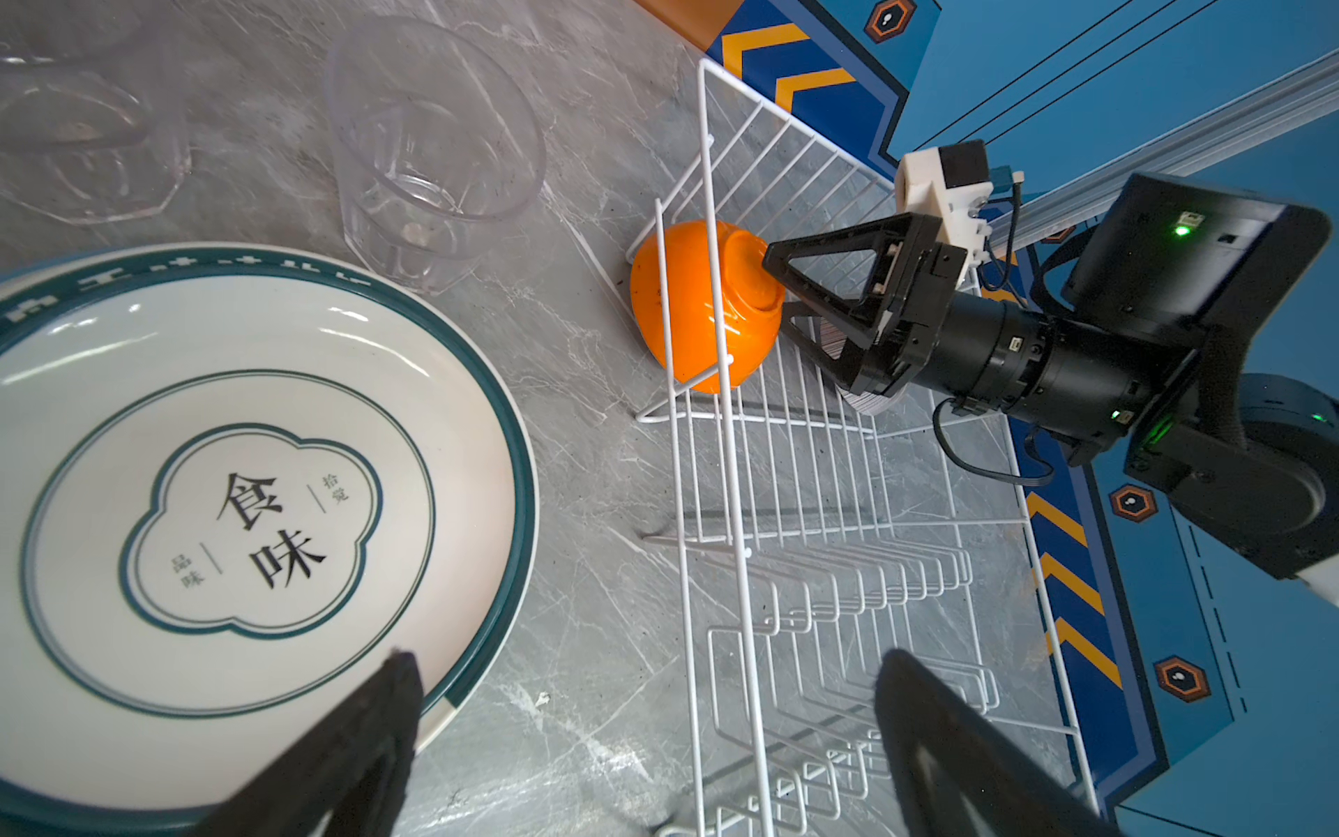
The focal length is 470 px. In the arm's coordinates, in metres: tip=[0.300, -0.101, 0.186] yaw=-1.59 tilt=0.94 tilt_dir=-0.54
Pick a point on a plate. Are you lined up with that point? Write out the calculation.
Plate: pixel (272, 501)
Spot straight below the gripper: (466, 624)
Gap right in the picture ≈ -0.075 m
Gap up in the picture ≈ 0.046 m
Picture right, in the arm's axes = (cos(yaw), sin(yaw)) = (cos(-1.59), sin(-1.59)) = (-0.019, -1.000)
Picture up, in the arm's axes = (-sin(yaw), cos(yaw)) = (1.000, -0.019)
Move = gap right · picture right + gap up · picture up = -0.075 · (-0.019, -1.000) + 0.046 · (1.000, -0.019) = (0.047, 0.074) m
New position = tip + move = (0.300, -0.101) + (0.047, 0.074) = (0.347, -0.027) m
Distance to move = √(0.047² + 0.074²) = 0.088 m
Lined up (within 0.02 m)? 0.088 ≥ 0.02, so no
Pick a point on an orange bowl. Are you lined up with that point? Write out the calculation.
Orange bowl: pixel (750, 291)
Spot straight below the gripper: (466, 624)
Gap right in the picture ≈ 0.136 m
Gap up in the picture ≈ 0.173 m
Picture right, in the arm's axes = (cos(yaw), sin(yaw)) = (cos(-1.59), sin(-1.59)) = (-0.019, -1.000)
Picture up, in the arm's axes = (-sin(yaw), cos(yaw)) = (1.000, -0.019)
Move = gap right · picture right + gap up · picture up = 0.136 · (-0.019, -1.000) + 0.173 · (1.000, -0.019) = (0.170, -0.139) m
New position = tip + move = (0.300, -0.101) + (0.170, -0.139) = (0.470, -0.240) m
Distance to move = √(0.170² + (-0.139)²) = 0.220 m
Lined up (within 0.02 m)? 0.220 ≥ 0.02, so no
